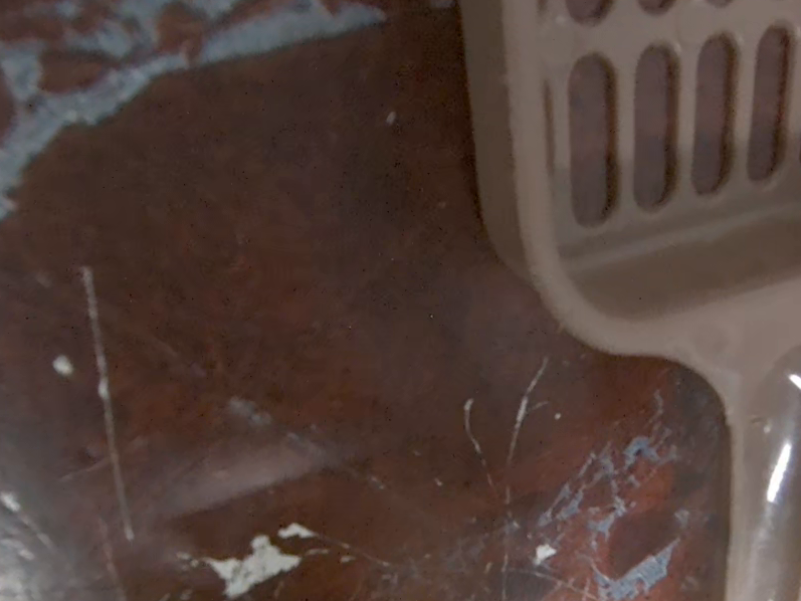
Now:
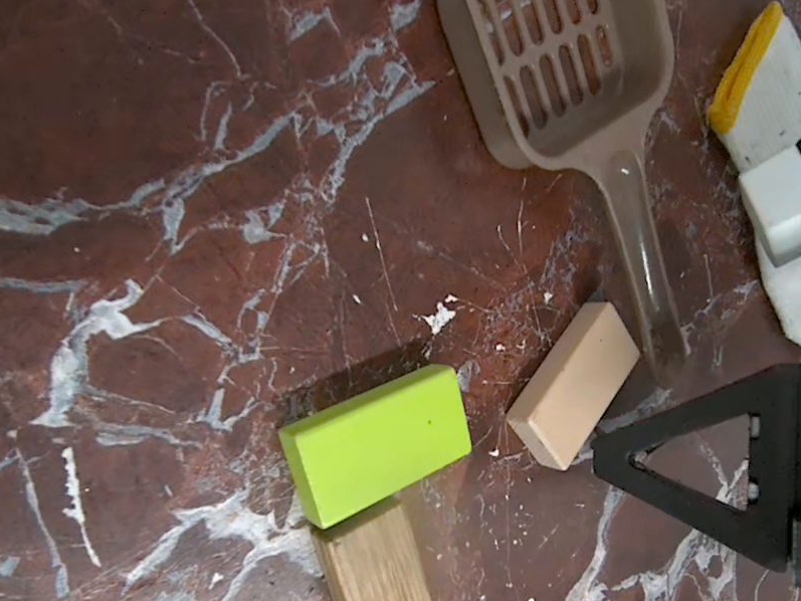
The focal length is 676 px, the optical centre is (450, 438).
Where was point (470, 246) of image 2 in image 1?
[380, 431]
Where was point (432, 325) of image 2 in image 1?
[230, 578]
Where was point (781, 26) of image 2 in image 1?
out of view
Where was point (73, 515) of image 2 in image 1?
out of view
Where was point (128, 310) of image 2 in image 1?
out of view
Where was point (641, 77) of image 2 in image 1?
out of view
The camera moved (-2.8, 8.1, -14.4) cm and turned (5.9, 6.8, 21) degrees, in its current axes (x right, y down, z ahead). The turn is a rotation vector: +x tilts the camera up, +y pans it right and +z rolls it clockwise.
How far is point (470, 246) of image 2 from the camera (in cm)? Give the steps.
In image 1: (380, 431)
Lens distortion: small, but non-square pixels can throw off triangulation
Estimated depth ~ 24.6 cm
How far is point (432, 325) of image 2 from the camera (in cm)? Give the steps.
In image 1: (230, 578)
Lens distortion: small, but non-square pixels can throw off triangulation
Estimated depth ~ 24.0 cm
